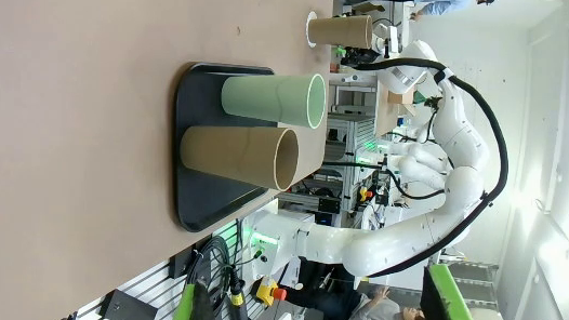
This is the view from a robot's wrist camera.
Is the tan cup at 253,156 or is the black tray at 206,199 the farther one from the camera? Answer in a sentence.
Of the tan cup at 253,156 and the black tray at 206,199, the camera is farther from the black tray.
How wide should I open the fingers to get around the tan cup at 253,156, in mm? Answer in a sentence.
The span of the tan cup at 253,156 from edge to edge is 73 millimetres.
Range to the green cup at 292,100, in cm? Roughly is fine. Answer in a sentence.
Relative to the camera, the green cup at 292,100 sits at a depth of 58 centimetres.
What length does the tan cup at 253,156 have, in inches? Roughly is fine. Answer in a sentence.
At full length, the tan cup at 253,156 measures close to 7 inches.
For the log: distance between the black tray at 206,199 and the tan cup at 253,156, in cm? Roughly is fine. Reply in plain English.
Straight-line distance, the black tray at 206,199 to the tan cup at 253,156: 18 centimetres.
